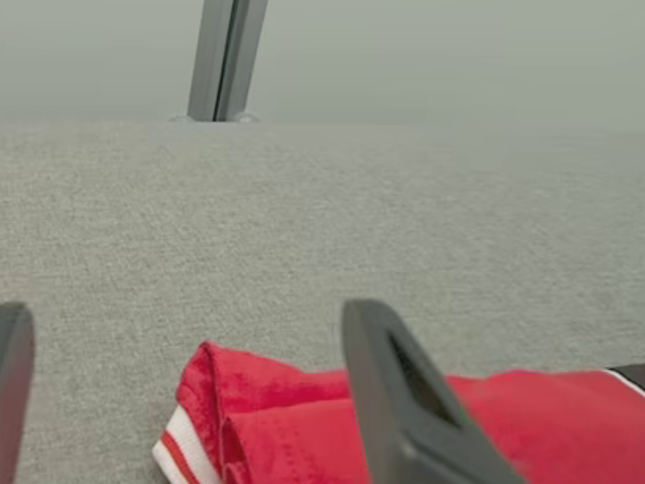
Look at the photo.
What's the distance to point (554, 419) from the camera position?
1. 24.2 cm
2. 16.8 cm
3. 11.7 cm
1.
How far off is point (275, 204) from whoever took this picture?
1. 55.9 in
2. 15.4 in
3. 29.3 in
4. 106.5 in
2.
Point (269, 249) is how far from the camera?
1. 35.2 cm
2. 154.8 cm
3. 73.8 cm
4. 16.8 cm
1.
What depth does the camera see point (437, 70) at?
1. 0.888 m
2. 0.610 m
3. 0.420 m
1.
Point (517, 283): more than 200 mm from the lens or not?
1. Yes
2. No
1.
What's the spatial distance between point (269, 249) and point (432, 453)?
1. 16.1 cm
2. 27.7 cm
2.
